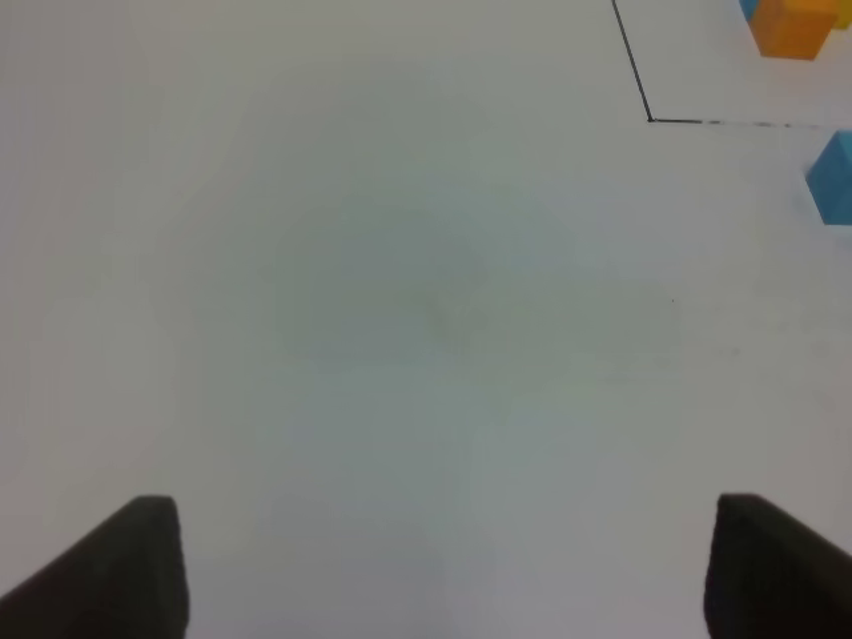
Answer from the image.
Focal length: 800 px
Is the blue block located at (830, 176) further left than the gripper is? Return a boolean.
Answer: False
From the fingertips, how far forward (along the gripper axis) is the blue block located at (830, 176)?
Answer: It's 14.5 inches.
